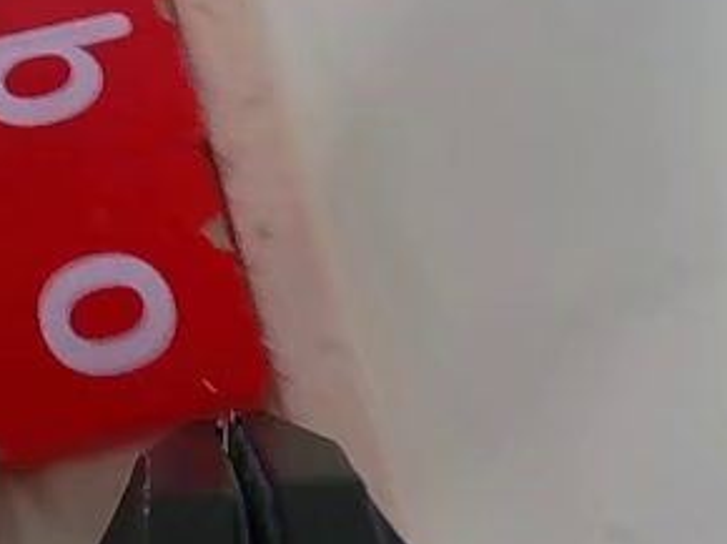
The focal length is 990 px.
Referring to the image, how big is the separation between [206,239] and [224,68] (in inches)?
0.91

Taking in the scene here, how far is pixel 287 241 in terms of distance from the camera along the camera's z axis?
0.358ft

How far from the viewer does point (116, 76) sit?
0.354ft

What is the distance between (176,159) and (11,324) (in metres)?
0.025

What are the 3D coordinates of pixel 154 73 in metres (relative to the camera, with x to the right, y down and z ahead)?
(-0.023, -0.022, 0.108)

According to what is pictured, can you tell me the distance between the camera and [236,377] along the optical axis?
9.6 cm

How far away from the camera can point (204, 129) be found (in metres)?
0.108

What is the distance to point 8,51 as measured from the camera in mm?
107

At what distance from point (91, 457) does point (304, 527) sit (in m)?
0.032

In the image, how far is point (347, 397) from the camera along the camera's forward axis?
0.106m

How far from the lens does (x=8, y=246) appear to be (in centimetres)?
9.9

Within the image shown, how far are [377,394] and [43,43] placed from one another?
0.191 feet

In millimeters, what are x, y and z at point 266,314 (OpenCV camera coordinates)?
(-10, 4, 103)

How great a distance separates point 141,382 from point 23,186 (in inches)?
1.03

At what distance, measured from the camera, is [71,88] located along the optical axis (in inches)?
4.22

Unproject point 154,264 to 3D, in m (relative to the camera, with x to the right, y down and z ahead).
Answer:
(-0.022, -0.001, 0.101)

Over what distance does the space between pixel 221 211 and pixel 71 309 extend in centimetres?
2.0

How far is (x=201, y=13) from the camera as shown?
11.7 cm
